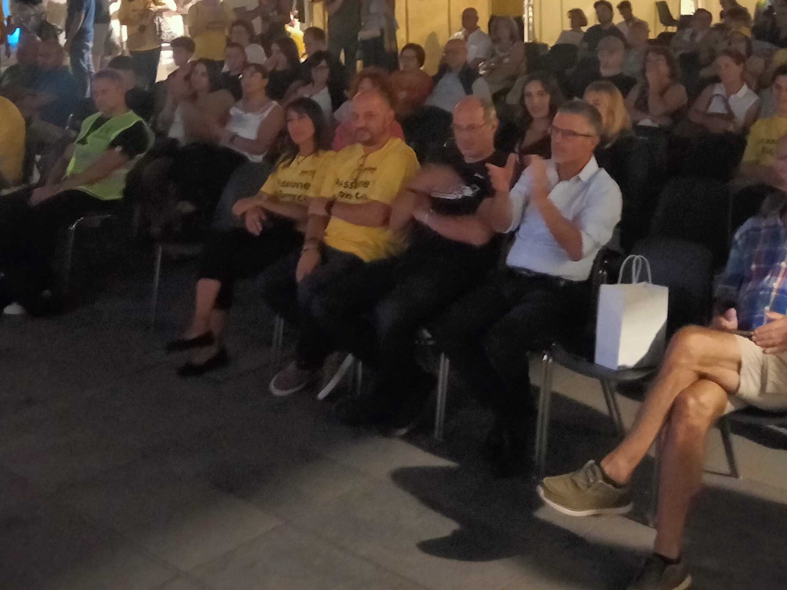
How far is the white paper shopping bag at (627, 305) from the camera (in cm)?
354.3
